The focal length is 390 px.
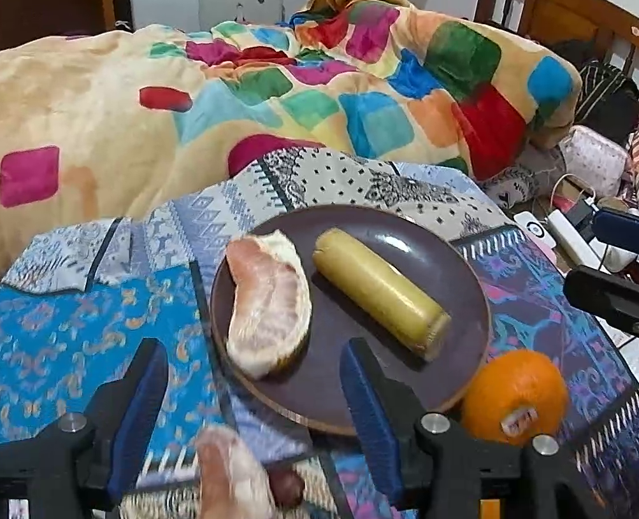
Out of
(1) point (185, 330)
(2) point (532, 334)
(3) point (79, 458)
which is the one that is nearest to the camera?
(3) point (79, 458)

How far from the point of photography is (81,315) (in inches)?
9.46

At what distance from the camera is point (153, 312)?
25.6 cm

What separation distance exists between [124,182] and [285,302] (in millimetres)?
294

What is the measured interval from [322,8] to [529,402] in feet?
3.64

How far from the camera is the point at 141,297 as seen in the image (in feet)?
0.86

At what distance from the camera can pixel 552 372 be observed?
184mm

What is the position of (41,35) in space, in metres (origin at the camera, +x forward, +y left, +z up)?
(1.645, 1.637, 1.383)

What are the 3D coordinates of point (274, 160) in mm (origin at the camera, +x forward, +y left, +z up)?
(420, 48, 109)

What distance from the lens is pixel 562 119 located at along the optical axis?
65.3 cm

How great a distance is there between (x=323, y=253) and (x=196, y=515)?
0.18 metres

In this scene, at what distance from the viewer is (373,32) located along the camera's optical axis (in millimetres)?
776

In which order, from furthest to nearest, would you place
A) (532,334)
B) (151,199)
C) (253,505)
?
1. (151,199)
2. (532,334)
3. (253,505)

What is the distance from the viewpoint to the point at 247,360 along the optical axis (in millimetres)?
213

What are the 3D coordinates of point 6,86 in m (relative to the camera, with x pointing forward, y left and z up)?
(0.427, 0.485, 0.279)

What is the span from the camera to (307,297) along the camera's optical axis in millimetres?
252

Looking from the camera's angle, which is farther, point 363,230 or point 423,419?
point 363,230

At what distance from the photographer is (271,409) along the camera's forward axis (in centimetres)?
22.2

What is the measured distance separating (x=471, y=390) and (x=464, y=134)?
1.635 feet

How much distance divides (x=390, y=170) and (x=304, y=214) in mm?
242

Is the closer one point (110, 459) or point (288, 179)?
point (110, 459)

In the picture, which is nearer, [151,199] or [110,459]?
[110,459]

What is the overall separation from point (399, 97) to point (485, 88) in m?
0.17
